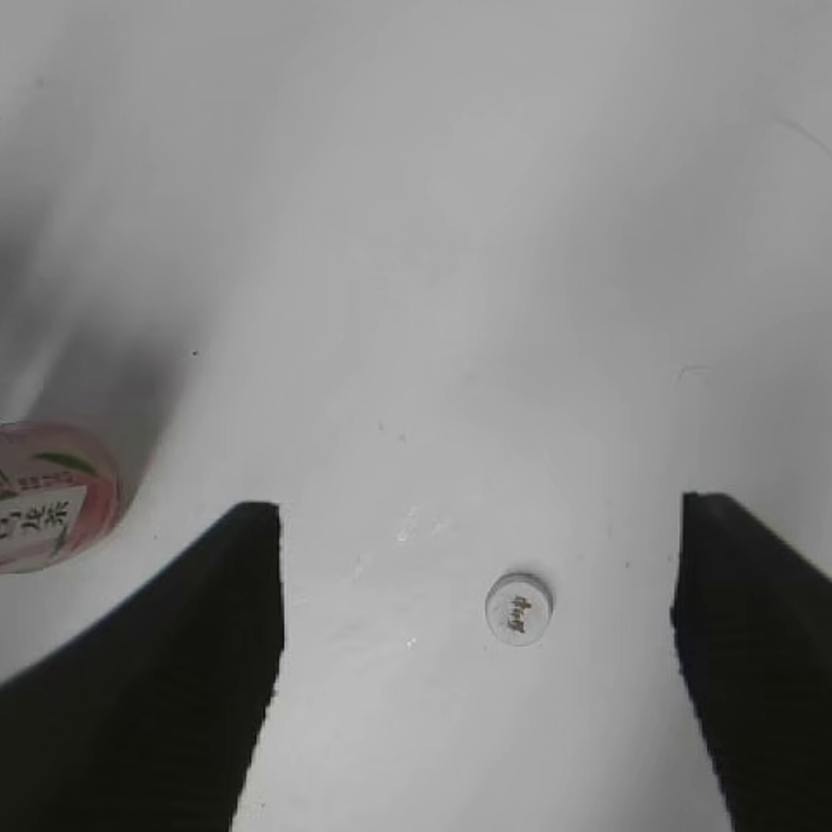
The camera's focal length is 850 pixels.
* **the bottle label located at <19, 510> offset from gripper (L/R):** left by 16.9 cm
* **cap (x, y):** <520, 607>
